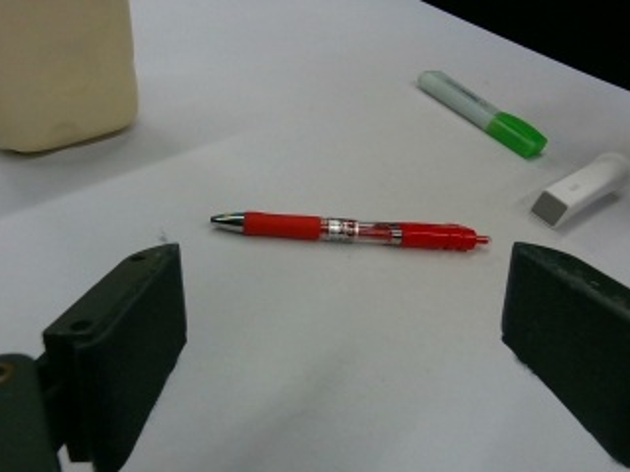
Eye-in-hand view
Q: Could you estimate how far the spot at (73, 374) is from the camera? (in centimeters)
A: 6.3
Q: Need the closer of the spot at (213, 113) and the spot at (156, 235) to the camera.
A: spot at (156, 235)
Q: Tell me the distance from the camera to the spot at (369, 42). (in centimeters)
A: 44.7
